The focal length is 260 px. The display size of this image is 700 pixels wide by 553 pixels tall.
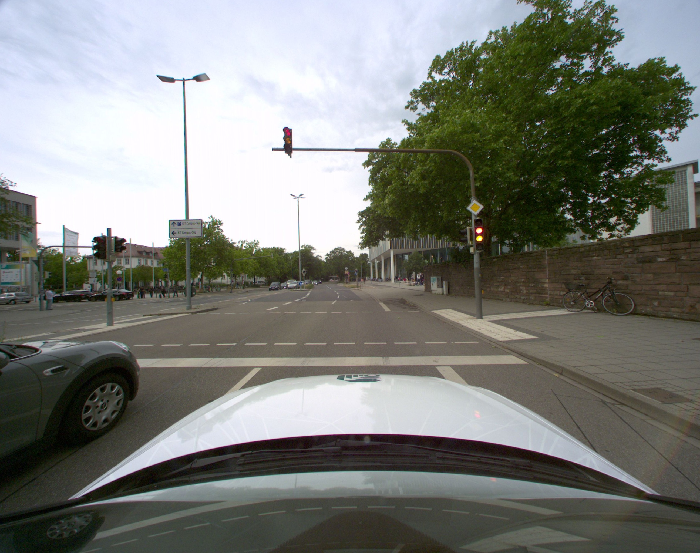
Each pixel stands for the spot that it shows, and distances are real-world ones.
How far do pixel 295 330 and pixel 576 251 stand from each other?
32.9 feet

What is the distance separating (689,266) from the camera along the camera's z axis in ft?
21.1

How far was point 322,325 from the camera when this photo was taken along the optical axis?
851 centimetres

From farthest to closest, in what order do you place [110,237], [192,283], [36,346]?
[192,283] → [110,237] → [36,346]

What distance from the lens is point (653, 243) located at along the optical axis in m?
7.15

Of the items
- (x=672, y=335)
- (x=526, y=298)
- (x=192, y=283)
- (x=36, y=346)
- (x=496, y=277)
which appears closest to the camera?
(x=36, y=346)

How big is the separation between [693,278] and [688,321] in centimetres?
106

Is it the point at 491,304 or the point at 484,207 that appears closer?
the point at 484,207

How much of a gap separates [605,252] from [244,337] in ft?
36.9

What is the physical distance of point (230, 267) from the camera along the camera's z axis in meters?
48.8

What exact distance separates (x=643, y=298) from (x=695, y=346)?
361 centimetres

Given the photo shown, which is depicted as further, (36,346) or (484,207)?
(484,207)

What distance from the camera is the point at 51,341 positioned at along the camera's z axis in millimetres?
2727

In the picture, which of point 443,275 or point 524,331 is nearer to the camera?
point 524,331

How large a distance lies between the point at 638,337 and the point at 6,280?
61796 millimetres

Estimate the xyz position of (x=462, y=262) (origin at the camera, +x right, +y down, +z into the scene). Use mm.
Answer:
(6864, -760, 16702)

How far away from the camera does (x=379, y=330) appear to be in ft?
24.8

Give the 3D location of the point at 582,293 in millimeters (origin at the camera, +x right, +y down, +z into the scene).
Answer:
(7470, 595, 8605)

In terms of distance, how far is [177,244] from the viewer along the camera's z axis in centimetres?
4055

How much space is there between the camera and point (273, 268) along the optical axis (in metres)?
71.8

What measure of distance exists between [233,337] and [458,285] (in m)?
14.9

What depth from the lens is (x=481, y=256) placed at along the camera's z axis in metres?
16.0

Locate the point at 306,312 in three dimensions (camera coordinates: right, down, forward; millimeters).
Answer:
(-2257, 1709, 12089)
